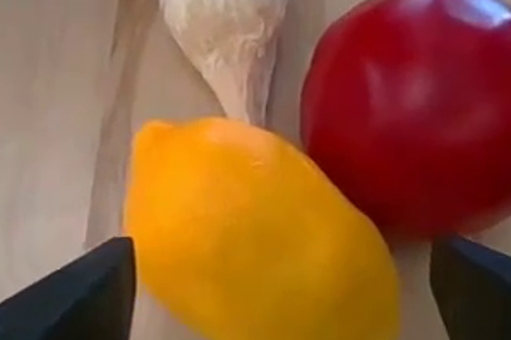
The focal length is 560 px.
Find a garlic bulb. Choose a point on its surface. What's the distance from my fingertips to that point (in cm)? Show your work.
Where the fingertips would meet: at (280, 269), depth ≈ 11.0 cm
Garlic bulb: at (225, 4), depth ≈ 15.6 cm
Ahead = object depth - fingertip depth = 15.6 - 11.0 = 4.6 cm
Right of the fingertips ≈ -1.1 cm
Down from the fingertips ≈ -6.6 cm
Straight-line distance = √(ahead² + right² + down²) = √(4.6² + (-1.1)² + (-6.6)²) = 8.1 cm
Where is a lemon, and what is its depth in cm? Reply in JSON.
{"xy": [259, 244], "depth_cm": 12.0}
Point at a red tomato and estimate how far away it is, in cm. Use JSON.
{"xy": [436, 103], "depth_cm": 12.8}
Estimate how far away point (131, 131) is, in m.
0.17
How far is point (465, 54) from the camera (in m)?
0.13
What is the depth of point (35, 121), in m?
0.17
